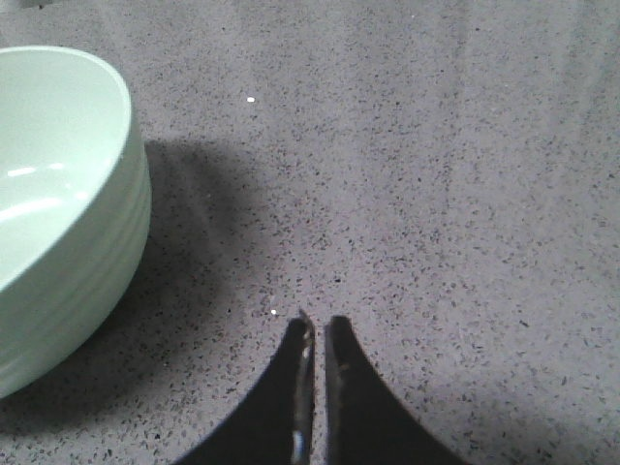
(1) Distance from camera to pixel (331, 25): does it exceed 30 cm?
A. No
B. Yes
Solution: B
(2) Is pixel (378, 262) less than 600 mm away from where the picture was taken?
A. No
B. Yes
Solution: B
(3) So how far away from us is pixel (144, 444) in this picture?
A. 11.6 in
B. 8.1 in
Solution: B
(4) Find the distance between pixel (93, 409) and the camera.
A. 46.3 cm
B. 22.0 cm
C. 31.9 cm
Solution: B
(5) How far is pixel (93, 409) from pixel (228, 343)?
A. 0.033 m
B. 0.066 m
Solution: B
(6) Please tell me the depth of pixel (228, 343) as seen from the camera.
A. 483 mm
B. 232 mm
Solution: B
